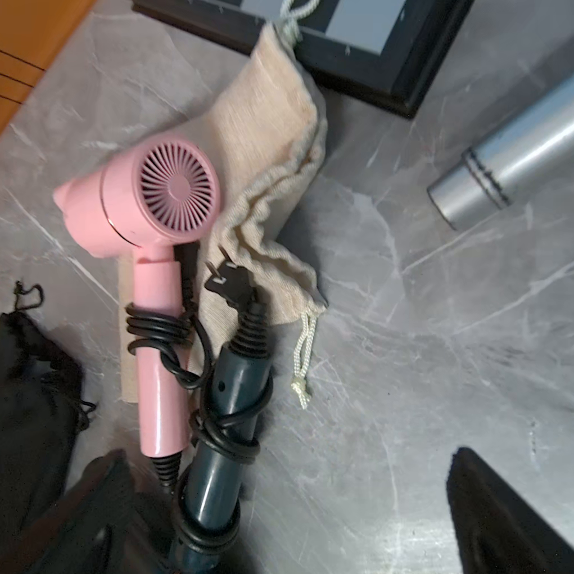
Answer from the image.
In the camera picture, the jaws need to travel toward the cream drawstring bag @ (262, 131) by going up.
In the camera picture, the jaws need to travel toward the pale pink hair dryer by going up.
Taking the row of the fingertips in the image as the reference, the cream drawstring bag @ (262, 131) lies above it.
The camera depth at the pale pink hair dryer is 0.23m.
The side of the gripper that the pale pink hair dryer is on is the left.
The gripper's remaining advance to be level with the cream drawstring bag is 0.19m.
